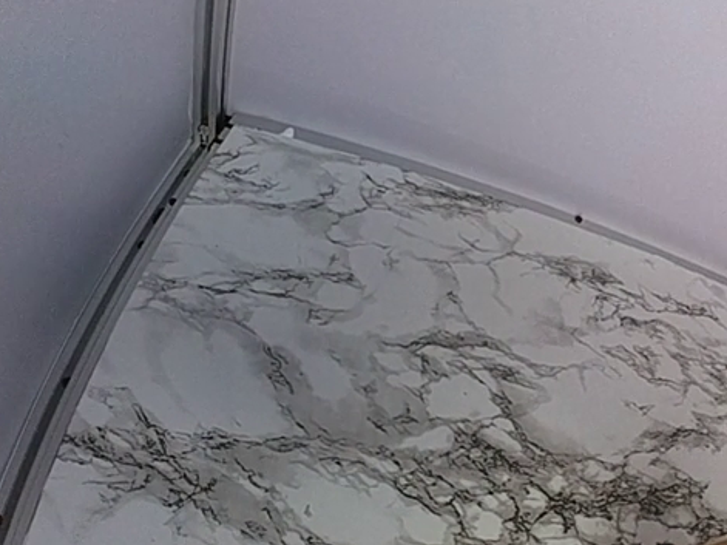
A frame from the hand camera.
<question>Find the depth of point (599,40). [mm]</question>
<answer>About 422 mm.</answer>
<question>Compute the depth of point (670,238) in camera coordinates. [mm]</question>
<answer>About 564 mm.</answer>
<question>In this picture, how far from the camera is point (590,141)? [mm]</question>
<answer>About 503 mm.</answer>
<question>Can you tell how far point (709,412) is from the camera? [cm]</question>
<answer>About 41.2 cm.</answer>
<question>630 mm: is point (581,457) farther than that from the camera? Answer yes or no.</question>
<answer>No.</answer>
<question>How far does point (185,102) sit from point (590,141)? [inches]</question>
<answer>About 16.8 in.</answer>
